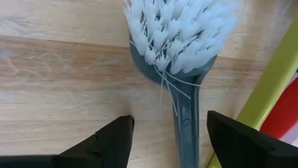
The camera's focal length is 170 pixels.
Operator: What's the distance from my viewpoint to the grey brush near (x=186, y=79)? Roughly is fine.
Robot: The camera is 9 centimetres from the grey brush near (x=186, y=79).
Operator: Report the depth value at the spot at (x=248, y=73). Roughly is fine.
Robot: 10 centimetres.
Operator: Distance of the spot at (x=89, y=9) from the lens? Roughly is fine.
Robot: Roughly 8 centimetres from the viewpoint.
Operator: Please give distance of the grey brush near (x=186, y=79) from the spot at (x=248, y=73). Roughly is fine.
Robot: About 5 centimetres, straight-line.
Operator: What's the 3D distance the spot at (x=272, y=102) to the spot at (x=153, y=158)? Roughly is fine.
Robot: Around 9 centimetres, point to point.
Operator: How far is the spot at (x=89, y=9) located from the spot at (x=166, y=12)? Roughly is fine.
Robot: 3 centimetres
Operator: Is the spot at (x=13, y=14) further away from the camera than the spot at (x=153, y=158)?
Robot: nope
